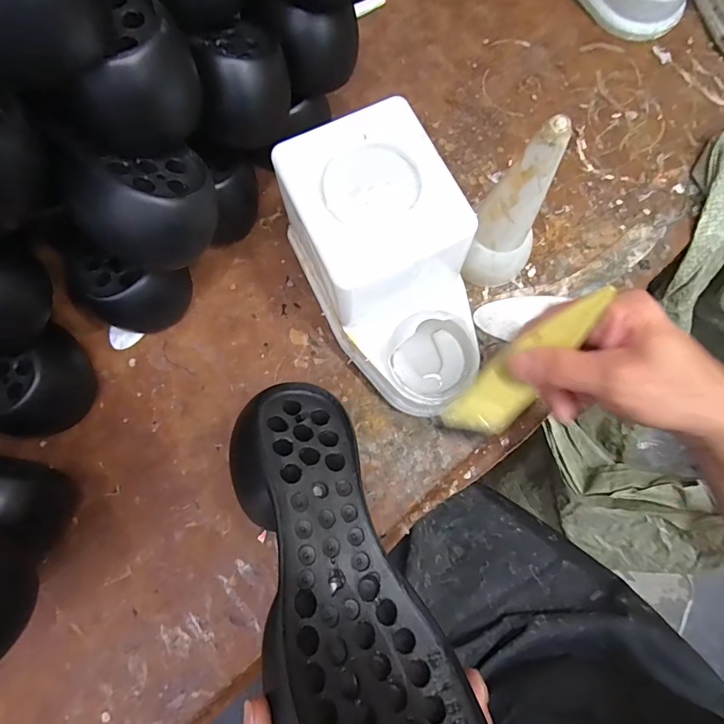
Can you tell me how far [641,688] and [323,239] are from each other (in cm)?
46.5

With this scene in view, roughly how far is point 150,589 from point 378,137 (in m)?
0.363

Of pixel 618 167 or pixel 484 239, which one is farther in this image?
pixel 618 167

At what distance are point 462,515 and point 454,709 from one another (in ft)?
1.040

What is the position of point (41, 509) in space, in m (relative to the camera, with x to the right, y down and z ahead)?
(-0.235, 0.108, 0.331)

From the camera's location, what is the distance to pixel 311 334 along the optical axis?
1.259ft

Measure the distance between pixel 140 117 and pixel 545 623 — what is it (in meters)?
0.515

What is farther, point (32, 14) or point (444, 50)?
point (444, 50)

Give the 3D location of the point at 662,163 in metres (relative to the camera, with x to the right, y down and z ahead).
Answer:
(0.279, -0.184, 0.419)

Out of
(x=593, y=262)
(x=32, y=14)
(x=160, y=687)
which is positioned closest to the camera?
(x=32, y=14)

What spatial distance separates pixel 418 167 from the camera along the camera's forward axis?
28.8cm

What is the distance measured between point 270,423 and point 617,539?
0.789 metres

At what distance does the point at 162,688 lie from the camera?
1.062ft

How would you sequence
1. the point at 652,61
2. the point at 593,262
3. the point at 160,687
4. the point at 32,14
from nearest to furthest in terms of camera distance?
the point at 32,14
the point at 160,687
the point at 593,262
the point at 652,61

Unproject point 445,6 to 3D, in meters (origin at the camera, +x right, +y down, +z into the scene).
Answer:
(0.086, -0.364, 0.462)

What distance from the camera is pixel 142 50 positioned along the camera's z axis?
9.23 inches

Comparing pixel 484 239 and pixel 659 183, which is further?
pixel 659 183

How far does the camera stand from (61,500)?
0.352 m

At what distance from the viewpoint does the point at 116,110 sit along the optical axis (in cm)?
25.0

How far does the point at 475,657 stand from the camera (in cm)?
41.7

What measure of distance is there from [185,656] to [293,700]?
0.168 metres

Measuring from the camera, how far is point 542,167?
0.910 feet

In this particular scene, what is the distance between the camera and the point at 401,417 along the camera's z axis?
0.366 meters
